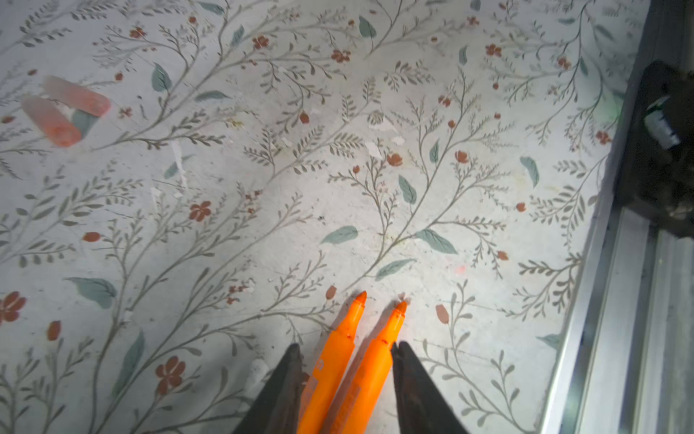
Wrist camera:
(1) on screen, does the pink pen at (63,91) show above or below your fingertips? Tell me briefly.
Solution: In the photo, the pink pen at (63,91) is above the fingertips.
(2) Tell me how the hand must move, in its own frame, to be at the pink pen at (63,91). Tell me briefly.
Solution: Head 203 mm to the left, 85 mm up and 136 mm forward.
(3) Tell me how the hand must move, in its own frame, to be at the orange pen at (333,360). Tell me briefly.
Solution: Head 6 mm to the left, 31 mm down and 20 mm forward.
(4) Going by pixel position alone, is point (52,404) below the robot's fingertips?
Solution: Yes.
